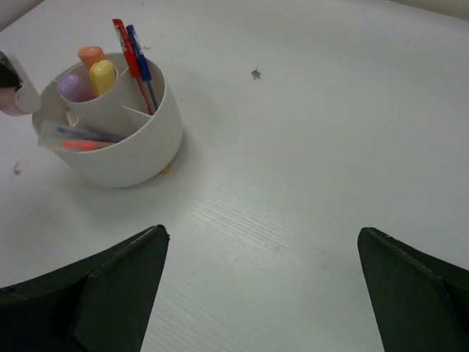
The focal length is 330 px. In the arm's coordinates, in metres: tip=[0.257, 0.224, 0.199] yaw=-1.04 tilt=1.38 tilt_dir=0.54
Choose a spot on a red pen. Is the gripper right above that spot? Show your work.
Red pen: at (123, 37)
Going straight down, the gripper lands at: (276, 309)
Error right in the image ≈ -0.157 m
Error up in the image ≈ 0.262 m
Image right, in the arm's axes = (cos(yaw), sin(yaw)) = (cos(-1.04), sin(-1.04)) = (0.506, -0.862)
Image up, in the arm's axes = (-sin(yaw), cos(yaw)) = (0.862, 0.506)
Move = error right × image right + error up × image up = -0.157 × (0.506, -0.862) + 0.262 × (0.862, 0.506) = (0.146, 0.268) m
New position = tip + move = (0.257, 0.224) + (0.146, 0.268) = (0.403, 0.492) m
Distance to move = √(0.146² + 0.268²) = 0.305 m
Lined up (within 0.02 m)? 0.305 ≥ 0.02, so no
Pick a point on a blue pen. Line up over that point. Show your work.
Blue pen: at (141, 60)
Going straight down, the gripper lands at: (276, 309)
Error right in the image ≈ -0.143 m
Error up in the image ≈ 0.253 m
Image right, in the arm's axes = (cos(yaw), sin(yaw)) = (cos(-1.04), sin(-1.04)) = (0.506, -0.862)
Image up, in the arm's axes = (-sin(yaw), cos(yaw)) = (0.862, 0.506)
Move = error right × image right + error up × image up = -0.143 × (0.506, -0.862) + 0.253 × (0.862, 0.506) = (0.146, 0.251) m
New position = tip + move = (0.257, 0.224) + (0.146, 0.251) = (0.403, 0.475) m
Distance to move = √(0.146² + 0.251²) = 0.290 m
Lined up to begin with (within 0.02 m)? 0.290 ≥ 0.02, so no
